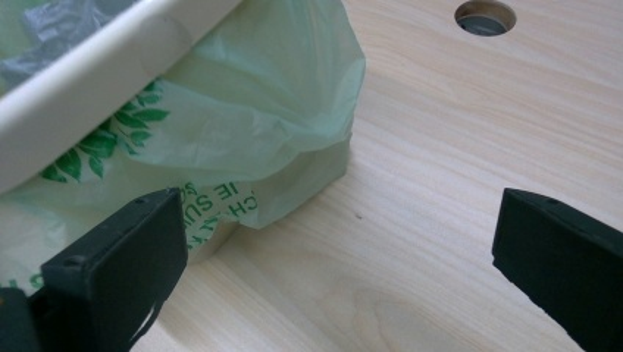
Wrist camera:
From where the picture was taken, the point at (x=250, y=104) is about 0.131 metres away.
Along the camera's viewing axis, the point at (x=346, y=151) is 0.210 metres out.
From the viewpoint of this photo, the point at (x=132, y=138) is 0.106 metres away.
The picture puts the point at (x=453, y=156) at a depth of 0.219 metres.
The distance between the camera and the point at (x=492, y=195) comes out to 0.203 metres.
